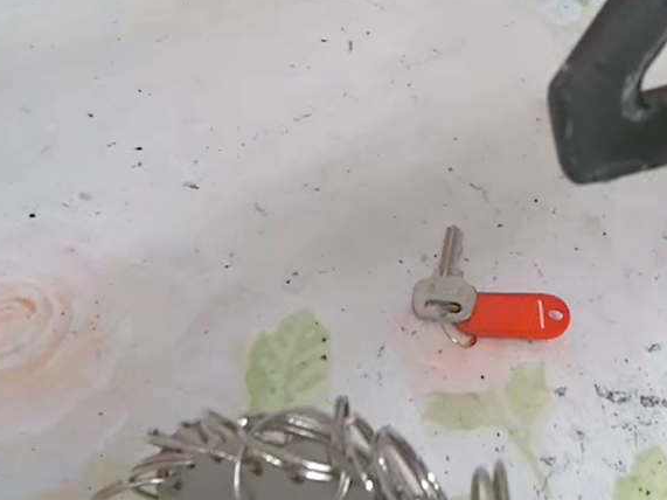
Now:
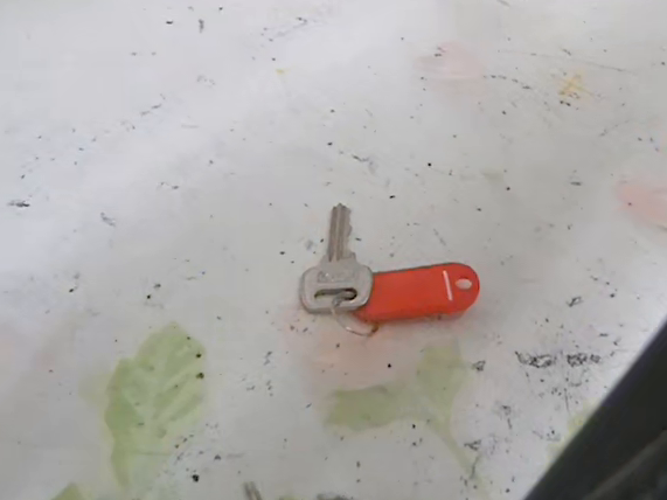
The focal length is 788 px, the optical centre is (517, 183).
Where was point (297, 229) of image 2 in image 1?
[415, 242]
